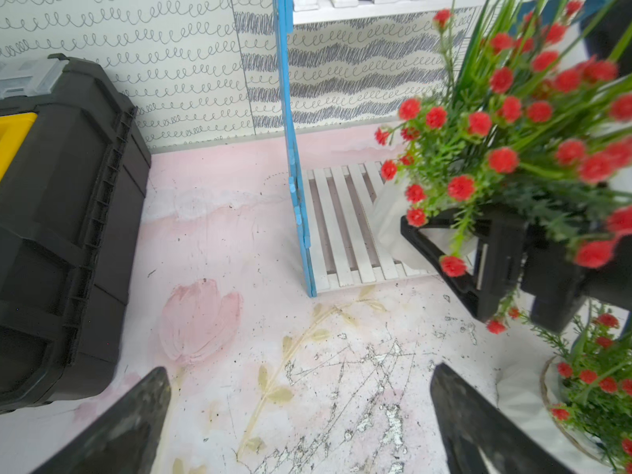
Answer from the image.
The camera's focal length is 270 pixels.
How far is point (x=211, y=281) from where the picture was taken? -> Its depth is about 374 mm.
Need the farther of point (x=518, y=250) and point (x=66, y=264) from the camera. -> Point (x=66, y=264) lies farther out.
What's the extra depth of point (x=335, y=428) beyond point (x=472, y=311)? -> Something like 119 mm.
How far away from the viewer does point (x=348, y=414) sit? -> 298 mm.
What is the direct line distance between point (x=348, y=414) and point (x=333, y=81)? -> Straight line: 509 mm.
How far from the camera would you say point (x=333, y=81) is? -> About 508 mm.
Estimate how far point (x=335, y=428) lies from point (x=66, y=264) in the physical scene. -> Close to 318 mm.
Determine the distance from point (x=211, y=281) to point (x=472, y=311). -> 319 mm or so.
